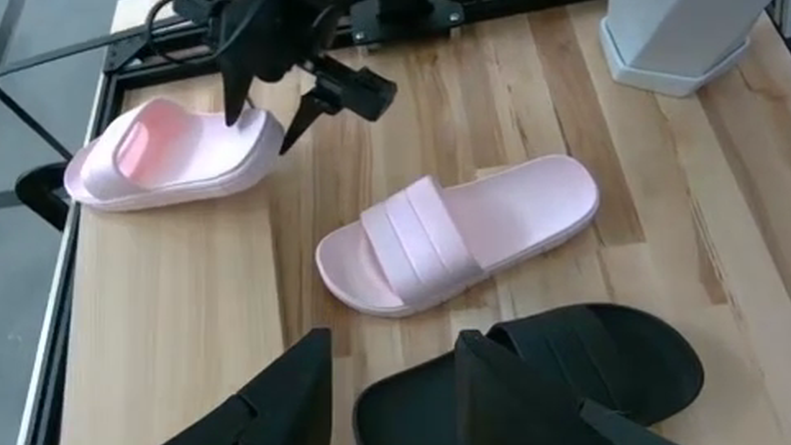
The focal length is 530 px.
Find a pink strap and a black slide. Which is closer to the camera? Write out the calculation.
Pink strap: at (427, 265), depth ≈ 43.6 cm
Black slide: at (606, 348), depth ≈ 37.5 cm
Comparison: 37.5 < 43.6
Closer to the camera: black slide
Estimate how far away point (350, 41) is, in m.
0.632
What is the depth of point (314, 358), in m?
0.088
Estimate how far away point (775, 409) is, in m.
0.386
